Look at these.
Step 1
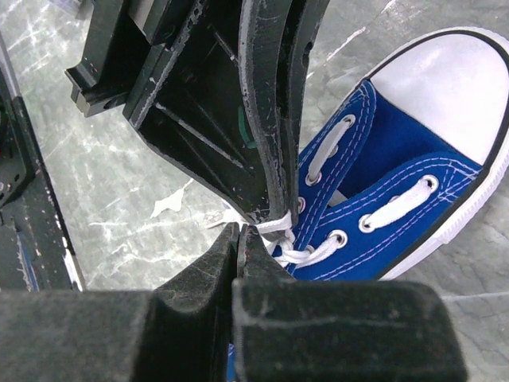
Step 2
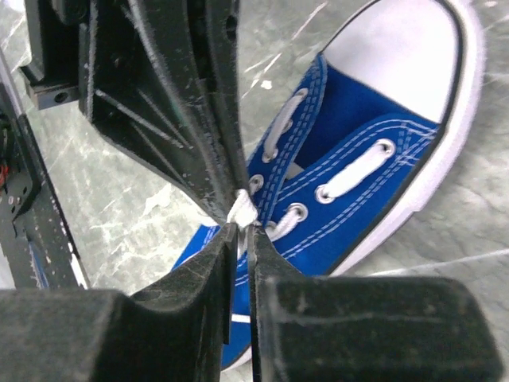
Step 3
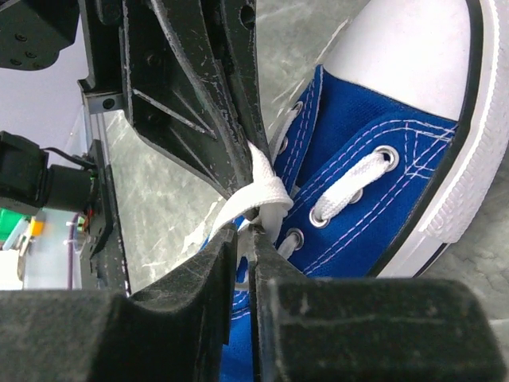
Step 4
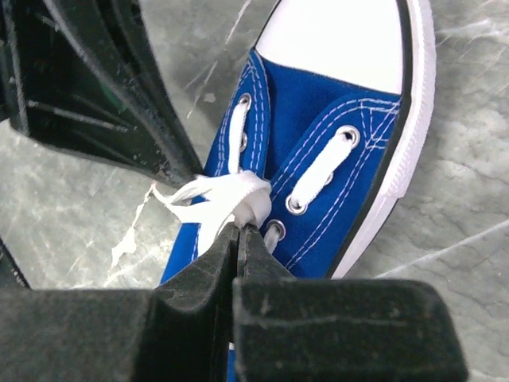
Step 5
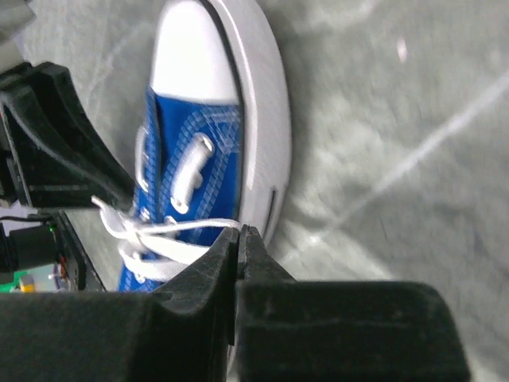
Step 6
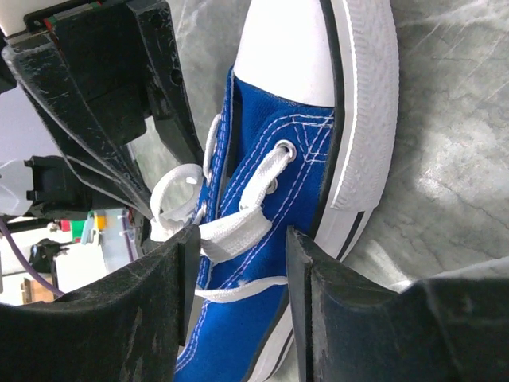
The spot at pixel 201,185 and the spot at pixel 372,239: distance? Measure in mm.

Roughly 90 millimeters.

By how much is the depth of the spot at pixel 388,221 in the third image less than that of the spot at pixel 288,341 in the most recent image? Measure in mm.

72 millimeters.

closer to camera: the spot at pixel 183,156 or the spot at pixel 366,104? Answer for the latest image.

The spot at pixel 366,104.

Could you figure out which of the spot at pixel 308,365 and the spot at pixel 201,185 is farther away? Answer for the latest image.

The spot at pixel 201,185.

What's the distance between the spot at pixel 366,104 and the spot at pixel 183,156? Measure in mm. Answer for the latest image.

Roughly 142 millimeters.

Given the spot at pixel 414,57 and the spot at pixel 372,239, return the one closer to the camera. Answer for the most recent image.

The spot at pixel 414,57.

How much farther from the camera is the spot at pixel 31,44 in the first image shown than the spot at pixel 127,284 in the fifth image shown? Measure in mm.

209 millimeters.

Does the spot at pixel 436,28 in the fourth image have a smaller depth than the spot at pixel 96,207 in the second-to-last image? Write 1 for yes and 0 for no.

1

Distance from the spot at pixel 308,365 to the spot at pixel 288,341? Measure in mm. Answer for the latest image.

Roughly 118 millimeters.

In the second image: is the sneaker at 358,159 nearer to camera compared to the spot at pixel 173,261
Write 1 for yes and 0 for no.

1

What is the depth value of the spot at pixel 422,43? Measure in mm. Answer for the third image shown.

Roughly 118 millimeters.

